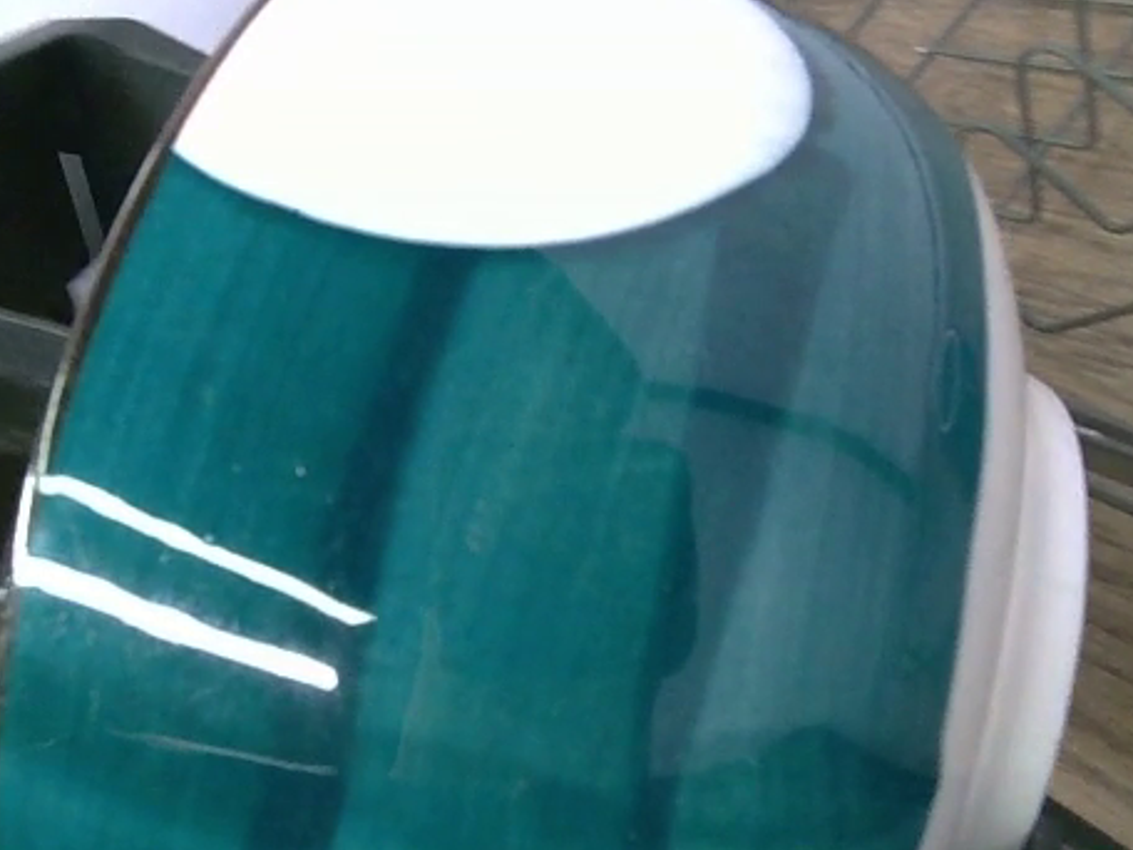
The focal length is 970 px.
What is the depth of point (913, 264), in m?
0.061
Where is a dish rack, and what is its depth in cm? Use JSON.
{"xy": [1059, 26], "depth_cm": 35.0}
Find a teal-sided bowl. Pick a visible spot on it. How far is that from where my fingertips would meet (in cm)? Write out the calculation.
Where the fingertips would meet: pixel (548, 797), depth ≈ 9.5 cm
Teal-sided bowl: pixel (540, 620), depth ≈ 5.2 cm
Forward = object depth - fingertip depth = 5.2 - 9.5 = -4.3 cm
Right of the fingertips ≈ -0.1 cm
Down from the fingertips ≈ -2.5 cm
Straight-line distance = sqrt(forward^2 + right^2 + down^2) = sqrt((-4.3)^2 + (-0.1)^2 + (-2.5)^2) = 5.0 cm
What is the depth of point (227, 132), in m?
0.060
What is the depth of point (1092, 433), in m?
0.272
